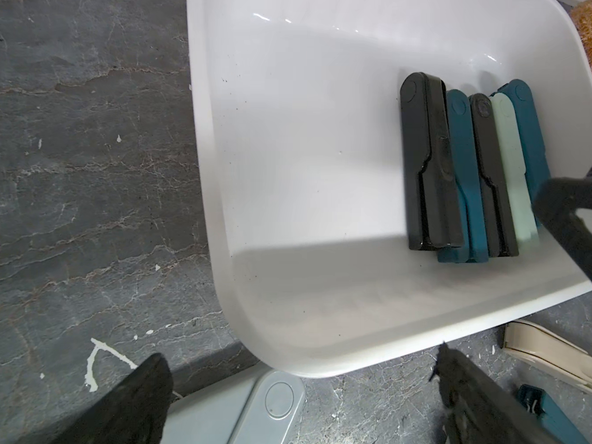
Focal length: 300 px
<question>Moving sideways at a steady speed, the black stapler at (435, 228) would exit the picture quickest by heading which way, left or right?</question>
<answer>Right.</answer>
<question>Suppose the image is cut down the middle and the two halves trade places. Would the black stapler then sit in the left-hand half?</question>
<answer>Yes.</answer>
